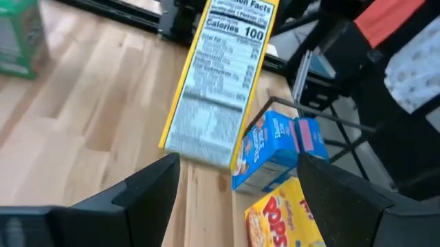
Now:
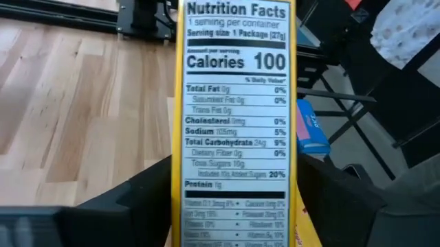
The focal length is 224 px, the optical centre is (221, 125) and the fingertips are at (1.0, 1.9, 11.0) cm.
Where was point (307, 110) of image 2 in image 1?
[315, 127]
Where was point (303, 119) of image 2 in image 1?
[310, 133]
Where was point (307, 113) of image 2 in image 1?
[315, 130]
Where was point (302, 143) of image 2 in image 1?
[307, 151]
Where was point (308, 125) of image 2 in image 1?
[314, 140]
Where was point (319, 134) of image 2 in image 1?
[322, 149]
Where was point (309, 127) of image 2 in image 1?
[315, 142]
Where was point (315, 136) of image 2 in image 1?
[318, 149]
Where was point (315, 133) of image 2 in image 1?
[318, 147]
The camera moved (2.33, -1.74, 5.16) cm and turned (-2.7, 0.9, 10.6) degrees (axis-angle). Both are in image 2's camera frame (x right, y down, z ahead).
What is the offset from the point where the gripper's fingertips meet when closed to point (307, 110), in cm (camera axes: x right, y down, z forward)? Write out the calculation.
Same point in image 1: (315, 127)
Lens distortion: small
Without the rotation = (315, 127) rotated by (2.7, -0.9, -10.6) degrees = (309, 100)
Disparity in y = 100 − 110 = -10 px
Pixels from centre = 100 − 125 = -25 px
Depth = (focal length × move down − pixels from centre × move ahead) ÷ disparity = (224 × (-1.74) − (-25) × 5.16) ÷ (-10) = (-389.76 − (-129)) ÷ (-10) = -260.76 ÷ (-10) = 26.1 cm
Right of the camera = (x − centre x) × depth ÷ focal length = (307 − 221) × 26.1 ÷ 224 = 10.0 cm
Down from the camera = (y − centre y) × depth ÷ focal length = (110 − 125) × 26.1 ÷ 224 = -1.7 cm
From the fingertips = (right, down, depth) − fingertips = (10.0, -1.7, 26.1) − (1.0, 1.9, 11.0) = (9.0, -3.6, 15.1) cm
Would closing now pinch that exact spot? no
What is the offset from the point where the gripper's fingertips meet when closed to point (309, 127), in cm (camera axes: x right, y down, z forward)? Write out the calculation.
Same point in image 1: (315, 142)
Lens distortion: small
Without the rotation = (315, 142) rotated by (2.7, -0.9, -10.6) degrees = (311, 114)
Disparity in y = 114 − 127 = -13 px
Pixels from centre = 114 − 125 = -11 px
Depth = (focal length × move down − pixels from centre × move ahead) ÷ disparity = (224 × (-1.74) − (-11) × 5.16) ÷ (-13) = (-389.76 − (-56.76)) ÷ (-13) = -333 ÷ (-13) = 25.6 cm
Right of the camera ≈ 10.2 cm
Down from the camera ≈ 0.3 cm
From the fingertips = (right, down, depth) − fingertips = (10.2, 0.3, 25.6) − (1.0, 1.9, 11.0) = (9.2, -1.6, 14.6) cm
Would closing now pinch that exact spot? no
